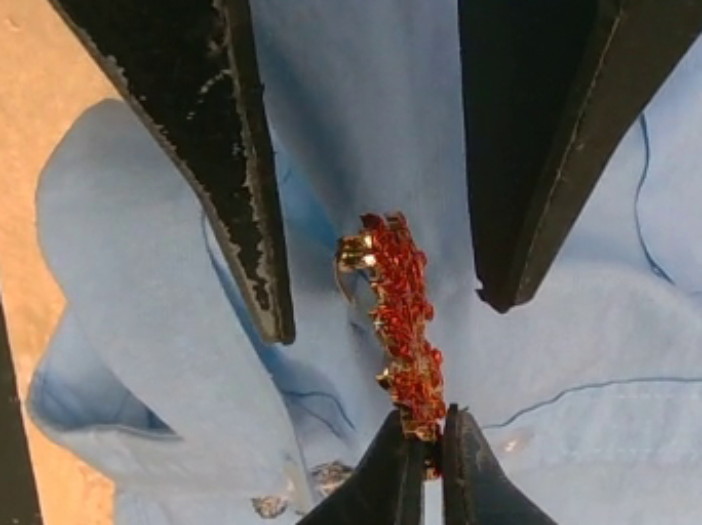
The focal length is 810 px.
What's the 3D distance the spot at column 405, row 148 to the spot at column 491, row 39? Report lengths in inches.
4.8 inches

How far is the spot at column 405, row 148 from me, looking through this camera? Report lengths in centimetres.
23.4 centimetres

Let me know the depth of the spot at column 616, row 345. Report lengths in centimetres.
27.2 centimetres

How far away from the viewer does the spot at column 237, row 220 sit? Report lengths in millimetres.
97 millimetres

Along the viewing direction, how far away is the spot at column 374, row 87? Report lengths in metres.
0.230 metres

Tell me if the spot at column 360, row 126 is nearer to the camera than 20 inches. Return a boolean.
true

